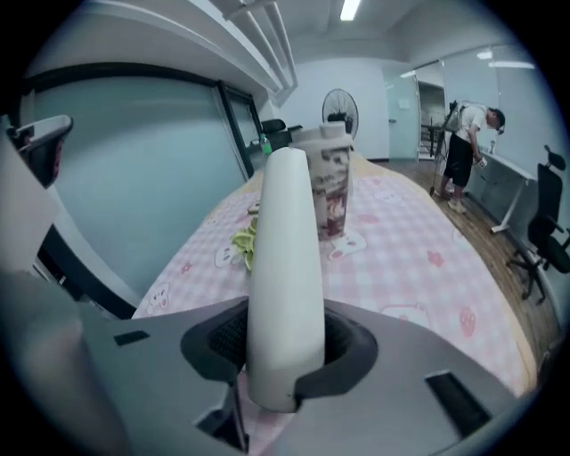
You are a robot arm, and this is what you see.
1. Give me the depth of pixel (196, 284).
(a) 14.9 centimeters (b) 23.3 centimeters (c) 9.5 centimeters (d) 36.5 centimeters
(b) 23.3 centimeters
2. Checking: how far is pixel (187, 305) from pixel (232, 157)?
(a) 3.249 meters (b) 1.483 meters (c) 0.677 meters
(b) 1.483 meters
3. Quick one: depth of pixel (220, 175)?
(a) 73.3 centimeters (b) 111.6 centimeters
(b) 111.6 centimeters
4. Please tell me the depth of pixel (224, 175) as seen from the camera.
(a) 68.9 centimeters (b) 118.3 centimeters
(b) 118.3 centimeters
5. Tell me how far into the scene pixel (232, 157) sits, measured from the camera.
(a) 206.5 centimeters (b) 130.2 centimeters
(b) 130.2 centimeters
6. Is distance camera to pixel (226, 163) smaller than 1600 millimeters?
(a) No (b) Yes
(b) Yes
